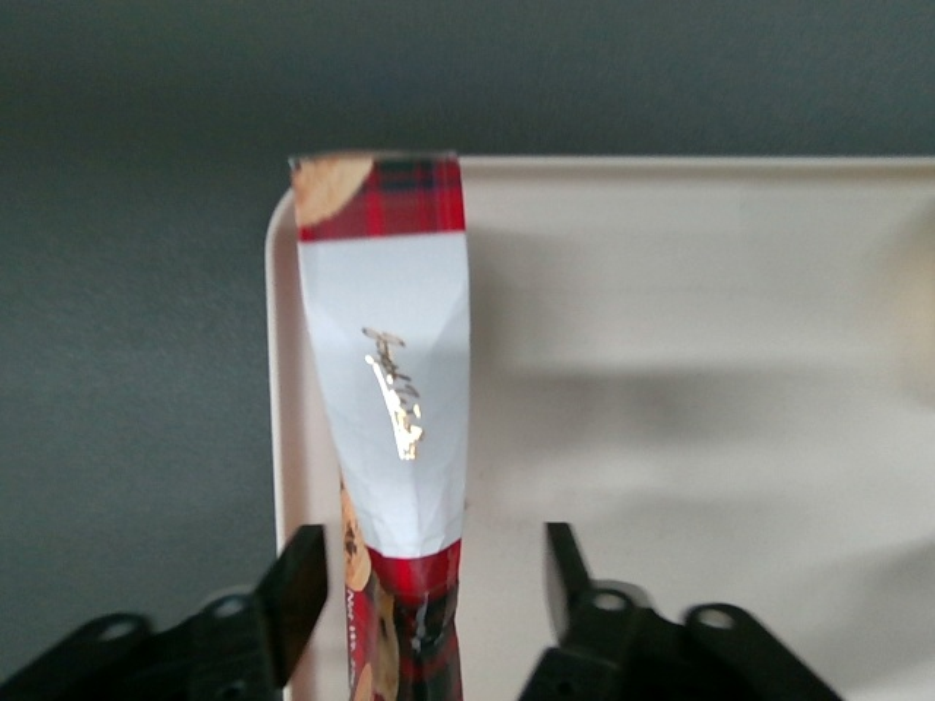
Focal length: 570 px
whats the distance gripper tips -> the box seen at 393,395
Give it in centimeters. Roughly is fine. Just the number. 6
